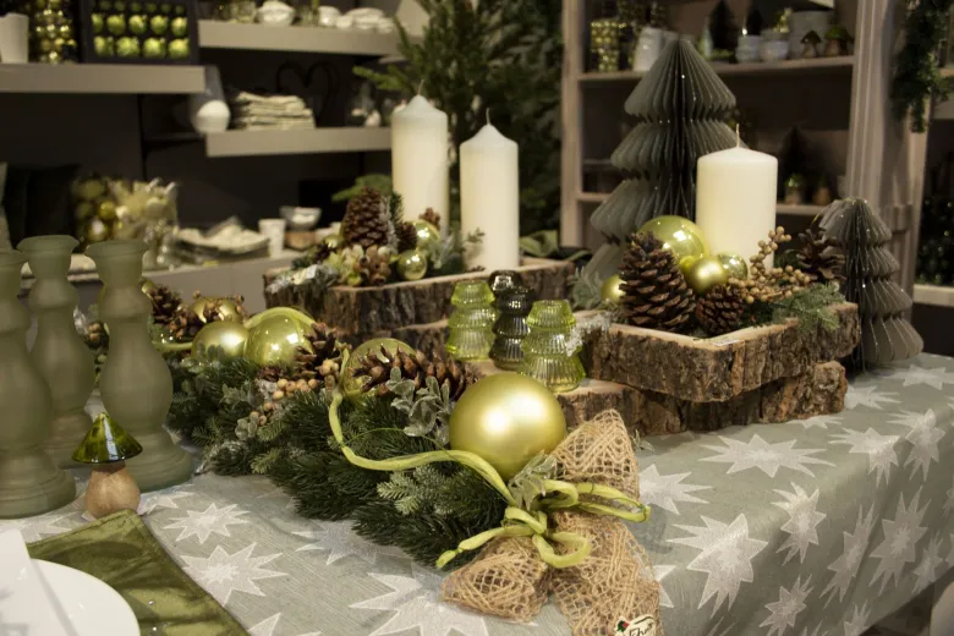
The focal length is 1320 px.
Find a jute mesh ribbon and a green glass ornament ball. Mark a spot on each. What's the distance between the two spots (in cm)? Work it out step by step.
Jute mesh ribbon: at (586, 580), depth: about 101.6 cm
Green glass ornament ball: at (506, 421), depth: about 108.3 cm
Difference in the image plane: about 13.1 cm
Depth difference = 108.3 - 101.6 = 6.7 cm
Straight-line distance = sqrt(difference in the image plane^2 + depth difference^2) = sqrt(13.1^2 + 6.7^2) = 14.7 cm
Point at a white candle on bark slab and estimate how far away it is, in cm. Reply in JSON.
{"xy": [491, 198], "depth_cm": 166.0}
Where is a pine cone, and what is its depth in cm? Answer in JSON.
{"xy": [411, 371], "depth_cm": 116.0}
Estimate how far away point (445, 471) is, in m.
1.115
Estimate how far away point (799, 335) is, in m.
1.378
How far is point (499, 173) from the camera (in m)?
1.649
